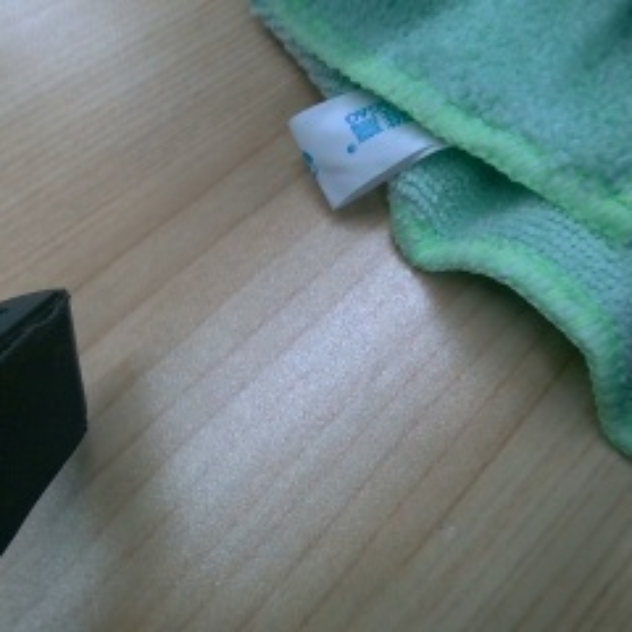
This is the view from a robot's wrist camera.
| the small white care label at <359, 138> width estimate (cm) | 2 |
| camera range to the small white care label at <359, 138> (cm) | 11 |
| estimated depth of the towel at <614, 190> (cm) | 9 |
